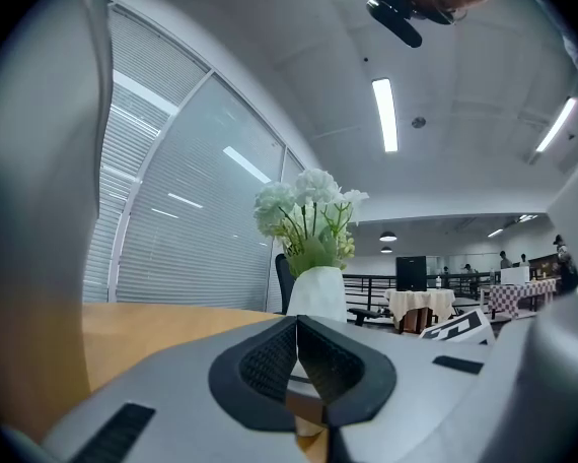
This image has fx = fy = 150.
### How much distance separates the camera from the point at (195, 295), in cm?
Depth: 76.0 cm.

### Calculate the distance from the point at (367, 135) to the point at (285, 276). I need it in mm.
Around 2991 mm.

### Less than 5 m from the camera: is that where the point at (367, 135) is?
yep

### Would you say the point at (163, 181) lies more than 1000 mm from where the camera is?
nope

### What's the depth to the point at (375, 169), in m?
Depth: 3.166 m.

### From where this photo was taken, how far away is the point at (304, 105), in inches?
Close to 83.8 in.

